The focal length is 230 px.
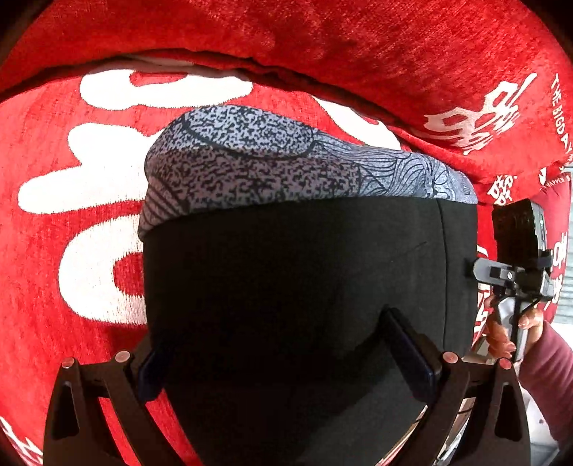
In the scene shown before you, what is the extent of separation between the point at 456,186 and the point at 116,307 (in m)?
0.269

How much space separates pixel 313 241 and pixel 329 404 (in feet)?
0.274

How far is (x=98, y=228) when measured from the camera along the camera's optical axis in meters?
0.087

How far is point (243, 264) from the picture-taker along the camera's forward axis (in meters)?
0.078

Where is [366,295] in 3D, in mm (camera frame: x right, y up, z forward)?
(39, -30, 101)

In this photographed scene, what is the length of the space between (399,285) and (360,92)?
0.164 meters

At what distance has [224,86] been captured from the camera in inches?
5.13

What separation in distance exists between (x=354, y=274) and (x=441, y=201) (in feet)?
0.369

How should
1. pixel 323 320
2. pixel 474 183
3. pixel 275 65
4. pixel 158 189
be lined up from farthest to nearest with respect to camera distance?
pixel 474 183, pixel 275 65, pixel 323 320, pixel 158 189

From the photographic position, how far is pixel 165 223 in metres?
0.071

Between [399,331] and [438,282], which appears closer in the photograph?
[399,331]

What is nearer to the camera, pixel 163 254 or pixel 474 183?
pixel 163 254

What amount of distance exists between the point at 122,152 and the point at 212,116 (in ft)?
0.228

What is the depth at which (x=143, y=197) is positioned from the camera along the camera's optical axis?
0.100 metres

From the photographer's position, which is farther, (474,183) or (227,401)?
(474,183)

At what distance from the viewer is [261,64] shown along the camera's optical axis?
13.3 centimetres

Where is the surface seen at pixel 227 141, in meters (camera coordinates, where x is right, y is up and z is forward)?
(-0.020, 0.031, 0.069)

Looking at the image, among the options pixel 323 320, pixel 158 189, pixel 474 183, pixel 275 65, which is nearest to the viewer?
pixel 158 189

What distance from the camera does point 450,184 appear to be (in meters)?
0.154

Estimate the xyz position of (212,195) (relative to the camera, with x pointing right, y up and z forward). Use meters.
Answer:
(-0.023, 0.012, 0.069)

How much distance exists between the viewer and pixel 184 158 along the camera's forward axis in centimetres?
6.5

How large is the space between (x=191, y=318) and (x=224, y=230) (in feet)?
0.114

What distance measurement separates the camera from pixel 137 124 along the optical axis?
0.322 ft
